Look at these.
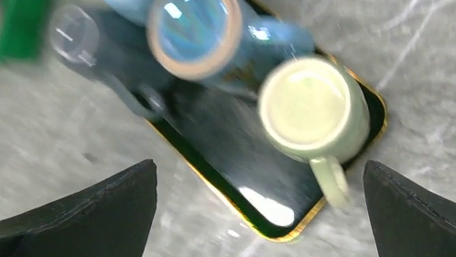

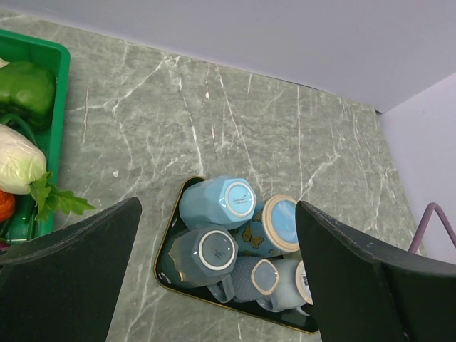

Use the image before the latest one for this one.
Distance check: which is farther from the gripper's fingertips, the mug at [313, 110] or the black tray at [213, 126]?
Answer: black tray
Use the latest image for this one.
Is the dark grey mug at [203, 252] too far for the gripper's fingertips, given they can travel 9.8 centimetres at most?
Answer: Yes
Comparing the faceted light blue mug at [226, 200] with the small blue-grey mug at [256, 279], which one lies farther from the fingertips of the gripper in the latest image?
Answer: small blue-grey mug
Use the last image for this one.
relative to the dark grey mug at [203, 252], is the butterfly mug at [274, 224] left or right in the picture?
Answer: right
